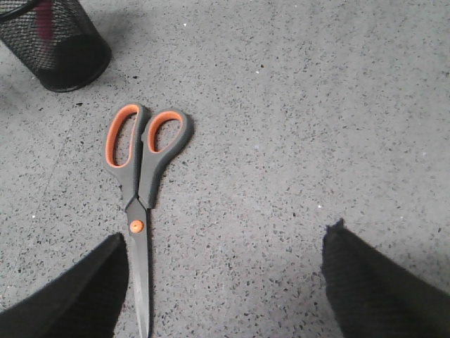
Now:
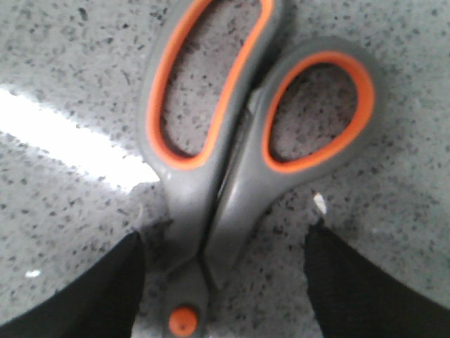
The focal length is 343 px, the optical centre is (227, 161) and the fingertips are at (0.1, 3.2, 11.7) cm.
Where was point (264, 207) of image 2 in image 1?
[155, 166]
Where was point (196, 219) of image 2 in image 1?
[131, 182]
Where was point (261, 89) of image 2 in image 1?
[144, 132]
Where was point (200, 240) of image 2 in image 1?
[135, 189]
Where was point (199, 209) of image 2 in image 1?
[131, 178]
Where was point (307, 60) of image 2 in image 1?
[157, 118]
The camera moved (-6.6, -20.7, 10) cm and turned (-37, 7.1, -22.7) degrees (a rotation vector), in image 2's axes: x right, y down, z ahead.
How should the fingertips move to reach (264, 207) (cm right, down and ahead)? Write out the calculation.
In image 1: (155, 166)
Lens distortion: small
Corrected for the turn = (155, 166) rotated by (37, -7.1, 22.7) degrees = (141, -141)
Disparity in y = -141 - 207 = -348 px
Pixels from centre = -141 - 161 = -302 px
Depth = (focal length * move down - pixels from centre * move ahead) / disparity = (343 * (-20.7) - (-302) * 10) / (-348) = (-7100.1 - (-3020)) / (-348) = -4080.1 / (-348) = 11.7 cm
Right of the camera = (x - centre x) * depth / focal length = (264 - 227) * 11.7 / 343 = 1.3 cm
Down from the camera = (y - centre y) * depth / focal length = (207 - 161) * 11.7 / 343 = 1.6 cm
From the fingertips = (right, down, depth) - fingertips = (1.3, 1.6, 11.7) - (0.1, 3.2, 11.7) = (1.2, -1.6, 0.0) cm
Would the fingertips close on that exact spot? maybe
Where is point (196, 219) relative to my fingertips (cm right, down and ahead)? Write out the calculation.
In image 1: (131, 182)
Lens distortion: small
Corrected for the turn = (131, 182) rotated by (37, -7.1, 22.7) degrees = (105, -132)
Disparity in y = -132 - 219 = -351 px
Pixels from centre = -132 - 161 = -293 px
Depth = (focal length * move down - pixels from centre * move ahead) / disparity = (343 * (-20.7) - (-293) * 10) / (-351) = (-7100.1 - (-2930)) / (-351) = -4170.1 / (-351) = 11.9 cm
Right of the camera = (x - centre x) * depth / focal length = (196 - 227) * 11.9 / 343 = -1.1 cm
Down from the camera = (y - centre y) * depth / focal length = (219 - 161) * 11.9 / 343 = 2.0 cm
From the fingertips = (right, down, depth) - fingertips = (-1.1, 2.0, 11.9) - (0.1, 3.2, 11.7) = (-1.2, -1.2, 0.2) cm
Would the fingertips close on that exact spot? maybe
